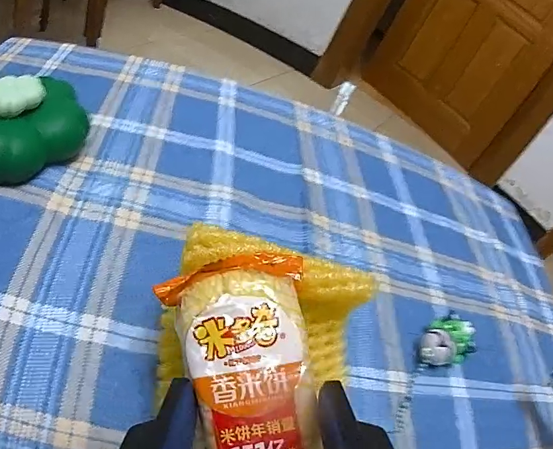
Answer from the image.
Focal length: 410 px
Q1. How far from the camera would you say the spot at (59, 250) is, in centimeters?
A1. 17.4

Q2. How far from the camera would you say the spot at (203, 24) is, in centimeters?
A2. 196.4

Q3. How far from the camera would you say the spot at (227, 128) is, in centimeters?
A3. 29.3

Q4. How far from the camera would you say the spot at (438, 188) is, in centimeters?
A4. 36.0

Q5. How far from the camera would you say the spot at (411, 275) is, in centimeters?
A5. 25.7

